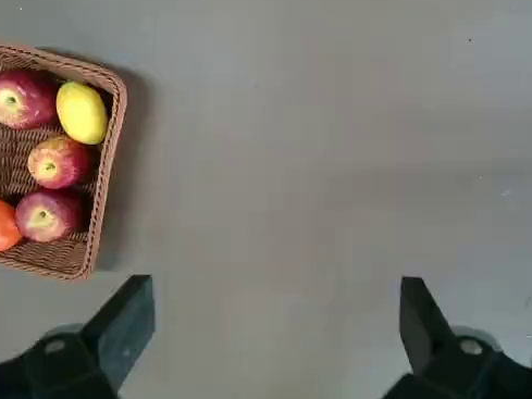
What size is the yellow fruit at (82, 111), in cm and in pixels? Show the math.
Actual size ≈ 7.7 cm
Edges: (82, 85), (82, 142)
Apparent size = 142 - 85 = 57 px
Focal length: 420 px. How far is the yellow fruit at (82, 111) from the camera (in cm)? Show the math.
Depth = focal length · actual size / apparent size = 420 · 7.7 / 57 = 56.7 cm
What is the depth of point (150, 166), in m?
0.61
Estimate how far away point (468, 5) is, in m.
0.58
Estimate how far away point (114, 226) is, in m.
0.63
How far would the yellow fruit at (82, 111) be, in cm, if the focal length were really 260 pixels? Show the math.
Depth = focal length · actual size / apparent size = 260 · 7.7 / 57 = 35.1 cm
